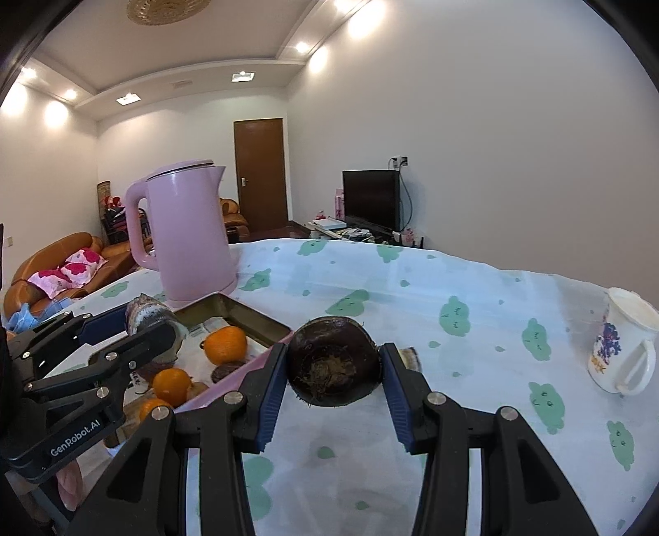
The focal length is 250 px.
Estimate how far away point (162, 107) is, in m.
2.737
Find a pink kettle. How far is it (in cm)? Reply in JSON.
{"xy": [193, 261], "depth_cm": 34.7}
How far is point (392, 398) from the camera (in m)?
0.091
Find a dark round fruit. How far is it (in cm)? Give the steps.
Position in the image: (333, 358)
Endpoints: (334, 316), (334, 406)
Span in pixels = 406 − 316 = 90 px
Real span ≈ 4.1 cm
Distance from the camera = focal length × real span / span in pixels = 250 × 4.1 / 90 = 11.4 cm
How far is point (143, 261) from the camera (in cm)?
36.1
